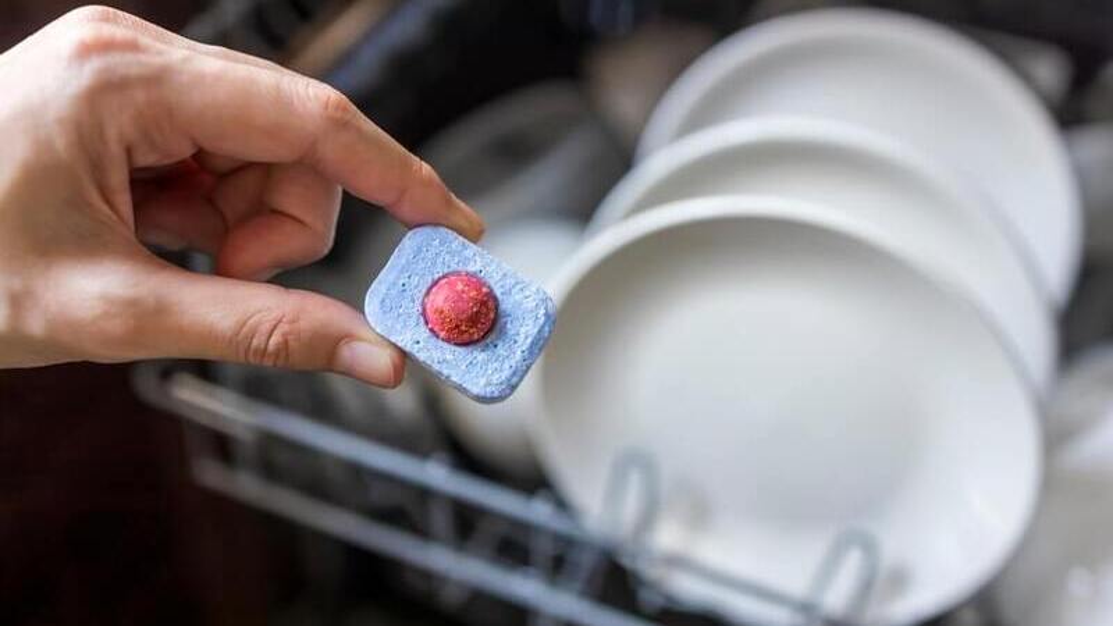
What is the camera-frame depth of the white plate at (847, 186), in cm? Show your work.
Edge pixels: (612, 191), (1059, 344)
True size across the view ≈ 25.3 cm
Apparent size = √((1059 - 612)² + (344 - 191)²) = 472 px
Focal length ≈ 1200 px
Distance = focal length × true size / apparent size = 1200 × 25.3 / 472 = 64.3 cm
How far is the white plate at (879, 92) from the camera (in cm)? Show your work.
Edge pixels: (657, 103), (1083, 253)
True size across the view ≈ 28.0 cm
Apparent size = √((1083 - 657)² + (253 - 103)²) = 452 px
Distance = focal length × true size / apparent size = 1200 × 28.0 / 452 = 74.3 cm
